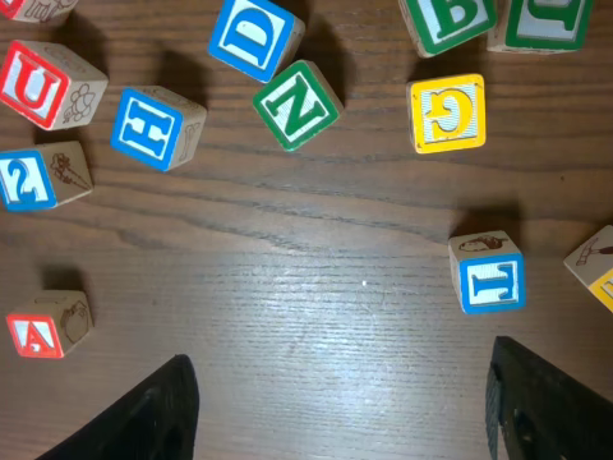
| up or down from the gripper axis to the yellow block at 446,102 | up |
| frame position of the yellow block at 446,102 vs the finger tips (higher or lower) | higher |
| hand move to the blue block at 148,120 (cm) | left: 8.4, up: 3.8 and forward: 12.0 |
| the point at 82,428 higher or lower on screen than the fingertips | lower |
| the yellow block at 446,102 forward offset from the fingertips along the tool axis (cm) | 10.9 |
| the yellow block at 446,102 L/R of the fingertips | right |
